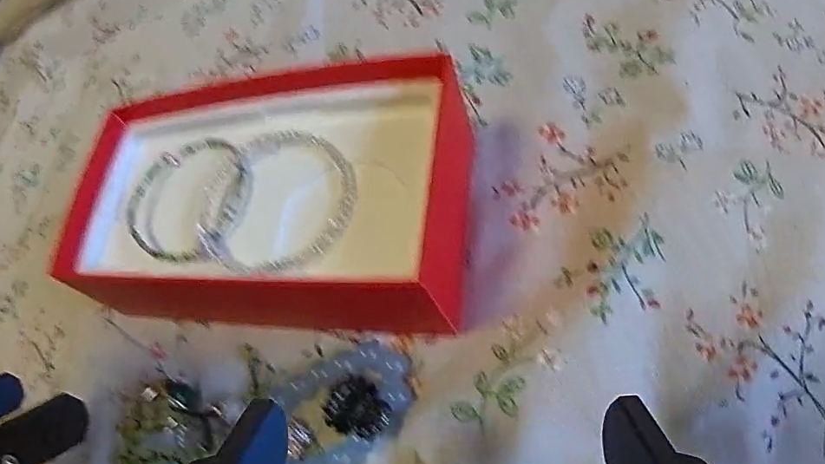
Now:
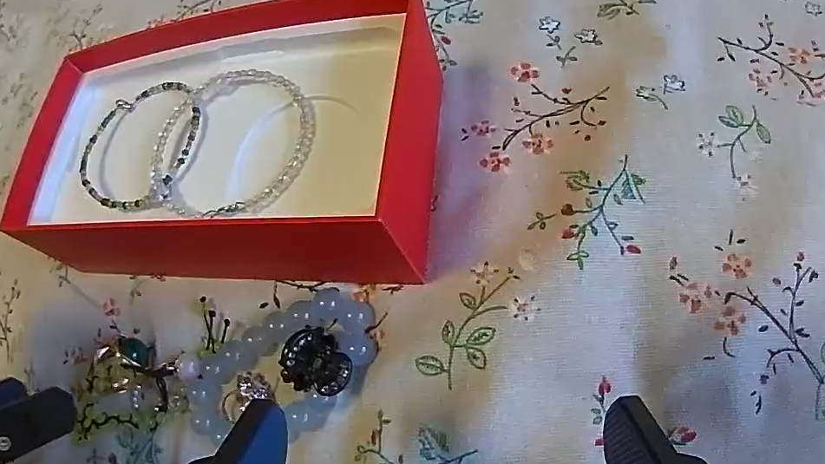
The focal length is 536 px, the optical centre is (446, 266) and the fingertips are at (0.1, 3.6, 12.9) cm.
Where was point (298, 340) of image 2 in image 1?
[343, 389]
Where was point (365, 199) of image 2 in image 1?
[405, 261]
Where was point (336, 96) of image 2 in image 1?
[376, 161]
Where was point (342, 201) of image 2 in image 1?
[382, 261]
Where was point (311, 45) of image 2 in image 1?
[350, 109]
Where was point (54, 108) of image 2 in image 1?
[100, 159]
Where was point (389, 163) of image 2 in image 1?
[427, 228]
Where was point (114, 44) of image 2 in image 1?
[159, 100]
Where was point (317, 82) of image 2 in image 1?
[358, 147]
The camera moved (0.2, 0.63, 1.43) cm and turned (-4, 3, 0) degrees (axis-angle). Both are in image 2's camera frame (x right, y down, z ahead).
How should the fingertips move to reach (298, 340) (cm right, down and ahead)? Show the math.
Same point in image 1: (343, 389)
Lens distortion: too large to triangulate
Depth by eye ≈ 18.9 cm
Right of the camera ≈ -5.4 cm
Down from the camera ≈ 2.7 cm
From the fingertips = (right, down, depth) - fingertips = (-5.4, 2.7, 18.9) - (0.1, 3.6, 12.9) = (-5.5, -0.9, 6.0) cm
If I closed now, would that point be between the fingertips? no
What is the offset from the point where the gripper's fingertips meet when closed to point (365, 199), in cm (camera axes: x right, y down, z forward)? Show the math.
Same point in image 1: (405, 261)
Lens distortion: too large to triangulate
Depth by eye ≈ 16.8 cm
Right of the camera = (x - centre x) * depth / focal length = (365 - 446) * 16.8 / 536 = -2.5 cm
Down from the camera = (y - centre y) * depth / focal length = (199 - 266) * 16.8 / 536 = -2.1 cm
From the fingertips = (right, down, depth) - fingertips = (-2.5, -2.1, 16.8) - (0.1, 3.6, 12.9) = (-2.6, -5.7, 3.9) cm
If I closed now, would that point be between the fingertips? no
